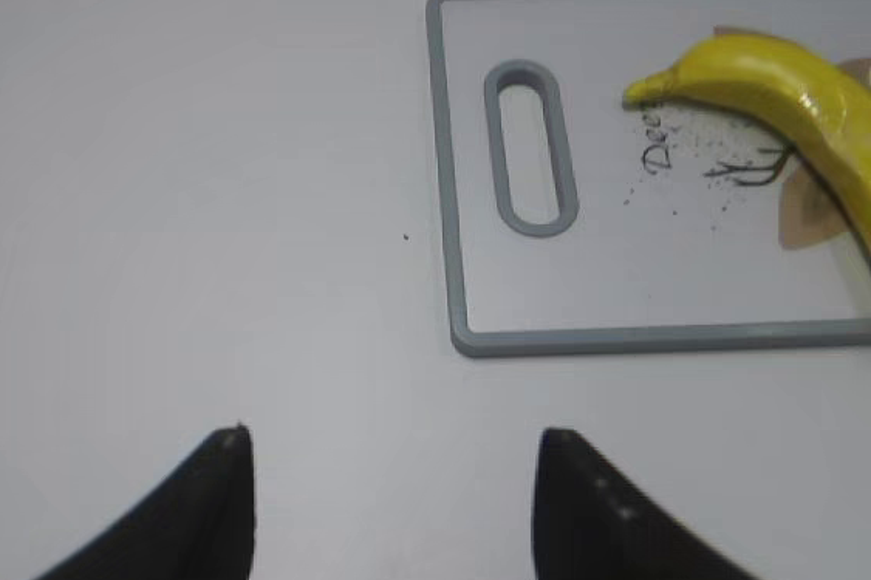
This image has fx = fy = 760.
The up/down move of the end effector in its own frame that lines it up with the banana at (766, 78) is 3.7 cm up.
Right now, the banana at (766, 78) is 33.7 cm from the gripper tips.
